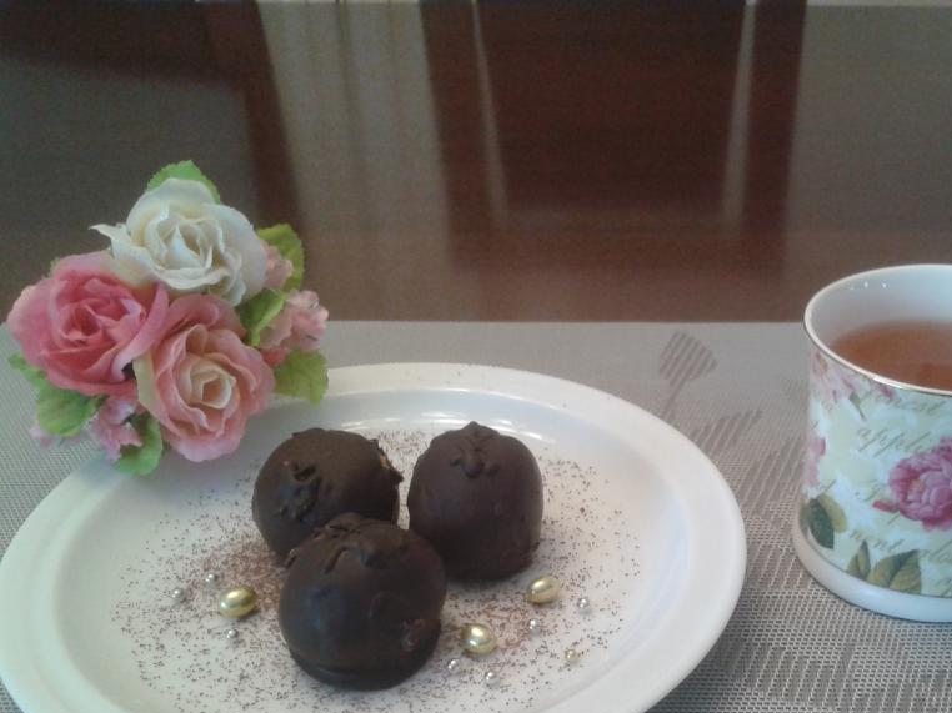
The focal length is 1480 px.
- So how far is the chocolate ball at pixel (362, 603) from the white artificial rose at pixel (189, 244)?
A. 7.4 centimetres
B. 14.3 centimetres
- B
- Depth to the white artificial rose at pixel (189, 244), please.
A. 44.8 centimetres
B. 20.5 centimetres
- A
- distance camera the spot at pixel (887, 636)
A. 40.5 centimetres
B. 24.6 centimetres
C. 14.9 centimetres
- A
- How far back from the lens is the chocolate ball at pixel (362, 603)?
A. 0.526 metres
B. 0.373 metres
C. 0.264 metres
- B
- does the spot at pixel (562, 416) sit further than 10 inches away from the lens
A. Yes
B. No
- A
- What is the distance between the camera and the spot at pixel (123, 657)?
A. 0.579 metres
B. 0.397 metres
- B
